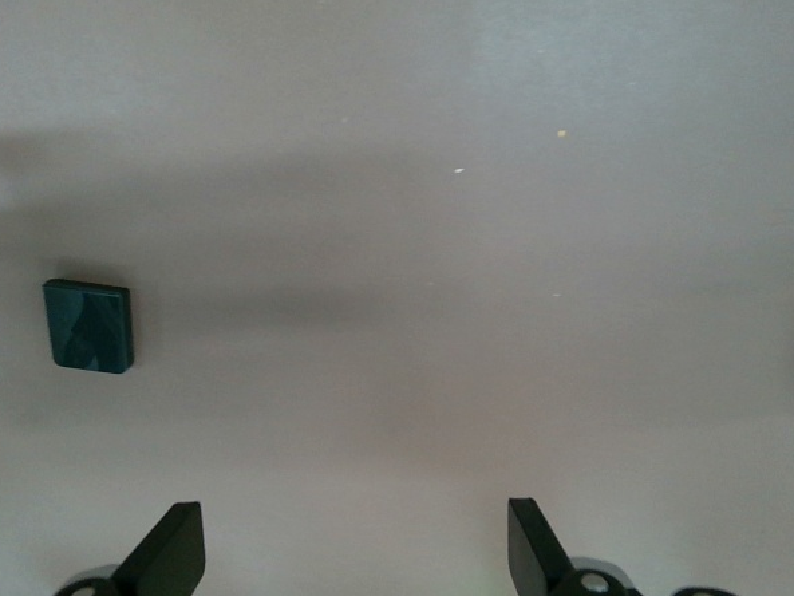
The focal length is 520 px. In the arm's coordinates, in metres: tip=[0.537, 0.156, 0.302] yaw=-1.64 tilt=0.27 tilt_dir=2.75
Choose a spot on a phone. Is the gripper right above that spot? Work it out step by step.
Phone: at (91, 327)
Spot straight below the gripper: (404, 260)
Error right in the picture: about -0.284 m
Error up in the picture: about -0.058 m
Picture right, in the arm's axes = (cos(yaw), sin(yaw)) = (cos(-1.64), sin(-1.64)) = (-0.069, -0.998)
Picture up, in the arm's axes = (-sin(yaw), cos(yaw)) = (0.998, -0.069)
Move = error right * picture right + error up * picture up = -0.284 * (-0.069, -0.998) + (-0.058) * (0.998, -0.069) = (-0.038, 0.287) m
New position = tip + move = (0.537, 0.156) + (-0.038, 0.287) = (0.499, 0.443) m
Length of the move = sqrt((-0.038)^2 + 0.287^2) = 0.290 m
Lined up (within 0.02 m)? 0.290 >= 0.02, so no
